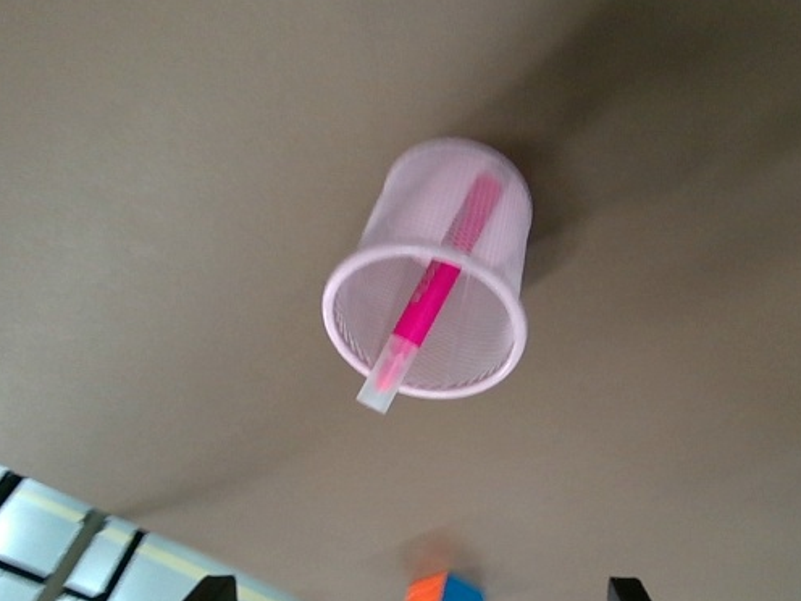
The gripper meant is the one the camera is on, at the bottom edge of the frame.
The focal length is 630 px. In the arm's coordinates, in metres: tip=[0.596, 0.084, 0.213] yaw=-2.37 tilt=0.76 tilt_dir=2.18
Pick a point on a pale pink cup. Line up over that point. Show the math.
Pale pink cup: pixel (414, 202)
Going straight down, the gripper lands at: (487, 248)
Error right in the image ≈ -0.035 m
Error up in the image ≈ 0.006 m
Image right, in the arm's axes = (cos(yaw), sin(yaw)) = (cos(-2.37), sin(-2.37)) = (-0.717, -0.697)
Image up, in the arm's axes = (-sin(yaw), cos(yaw)) = (0.697, -0.717)
Move = error right × image right + error up × image up = -0.035 × (-0.717, -0.697) + 0.006 × (0.697, -0.717) = (0.029, 0.020) m
Goal = tip + move = (0.596, 0.084) + (0.029, 0.020) = (0.625, 0.104) m
Distance to move = √(0.029² + 0.020²) = 0.035 m
Lined up to begin with (within 0.02 m)? 0.035 ≥ 0.02, so no
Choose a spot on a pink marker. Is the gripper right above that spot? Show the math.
Pink marker: pixel (431, 291)
Going straight down, the gripper lands at: (487, 248)
Error right in the image ≈ -0.027 m
Error up in the image ≈ -0.036 m
Image right, in the arm's axes = (cos(yaw), sin(yaw)) = (cos(-2.37), sin(-2.37)) = (-0.717, -0.697)
Image up, in the arm's axes = (-sin(yaw), cos(yaw)) = (0.697, -0.717)
Move = error right × image right + error up × image up = -0.027 × (-0.717, -0.697) + (-0.036) × (0.697, -0.717) = (-0.006, 0.045) m
Goal = tip + move = (0.596, 0.084) + (-0.006, 0.045) = (0.590, 0.129) m
Distance to move = √((-0.006)² + 0.045²) = 0.045 m
Lined up (within 0.02 m)? 0.045 ≥ 0.02, so no
